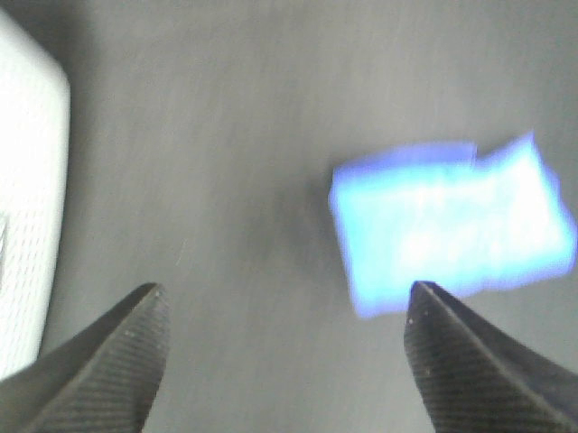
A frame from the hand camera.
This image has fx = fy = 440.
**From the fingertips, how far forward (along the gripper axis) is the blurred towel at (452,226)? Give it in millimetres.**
246

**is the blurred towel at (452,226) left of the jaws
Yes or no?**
no

